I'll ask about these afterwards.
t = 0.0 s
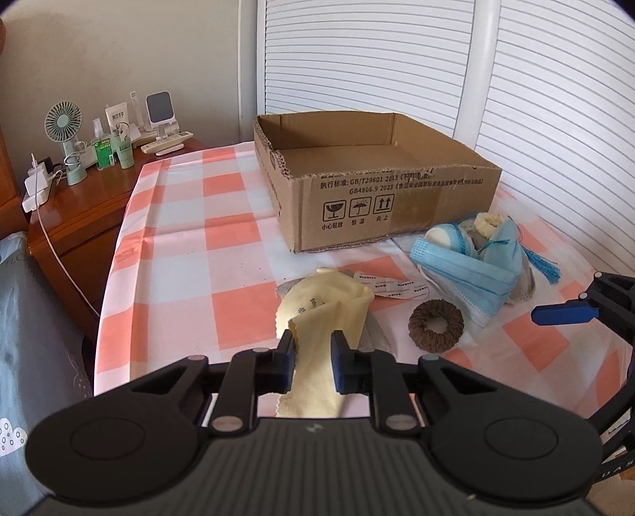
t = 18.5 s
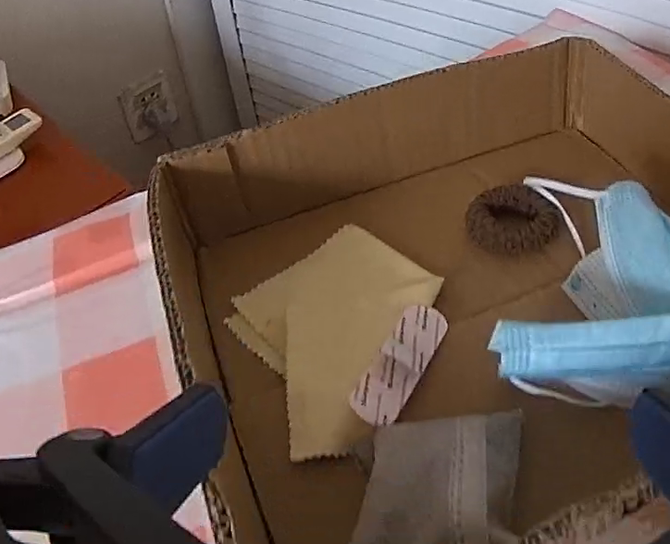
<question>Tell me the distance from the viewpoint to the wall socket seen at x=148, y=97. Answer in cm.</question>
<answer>99.7</answer>
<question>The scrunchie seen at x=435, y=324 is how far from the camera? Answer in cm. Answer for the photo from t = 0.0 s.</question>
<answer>20.8</answer>
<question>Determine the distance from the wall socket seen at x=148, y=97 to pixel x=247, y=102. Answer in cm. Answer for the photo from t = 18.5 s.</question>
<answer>15.9</answer>
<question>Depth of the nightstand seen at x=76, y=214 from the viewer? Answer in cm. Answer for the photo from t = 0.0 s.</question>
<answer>42.1</answer>
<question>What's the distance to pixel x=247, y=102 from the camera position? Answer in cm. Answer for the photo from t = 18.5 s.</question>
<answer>105.9</answer>
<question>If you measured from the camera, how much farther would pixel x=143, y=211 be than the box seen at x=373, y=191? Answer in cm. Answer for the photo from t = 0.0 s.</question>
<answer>7.0</answer>
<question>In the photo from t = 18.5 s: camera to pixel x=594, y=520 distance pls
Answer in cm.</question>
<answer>17.2</answer>
